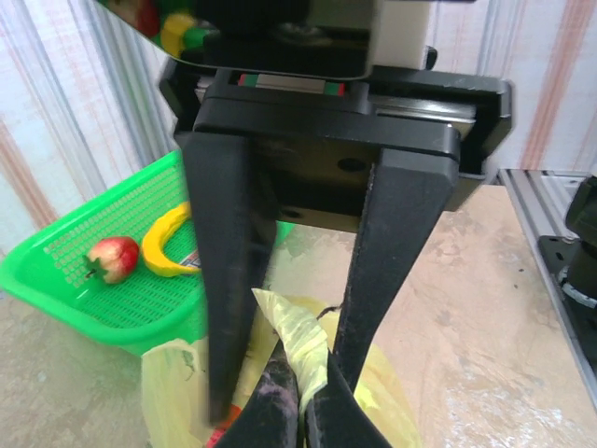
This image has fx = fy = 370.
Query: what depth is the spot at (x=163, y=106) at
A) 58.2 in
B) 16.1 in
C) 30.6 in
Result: C
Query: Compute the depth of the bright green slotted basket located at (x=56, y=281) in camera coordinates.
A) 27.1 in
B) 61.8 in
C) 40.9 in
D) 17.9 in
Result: D
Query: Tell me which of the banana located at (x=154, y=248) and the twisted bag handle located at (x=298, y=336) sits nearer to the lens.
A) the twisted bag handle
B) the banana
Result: A
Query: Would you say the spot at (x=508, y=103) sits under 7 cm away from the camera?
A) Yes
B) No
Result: B
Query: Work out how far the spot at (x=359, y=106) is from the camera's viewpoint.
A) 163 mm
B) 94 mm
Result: B
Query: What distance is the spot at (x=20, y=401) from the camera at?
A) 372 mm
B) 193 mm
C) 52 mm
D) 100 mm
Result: A
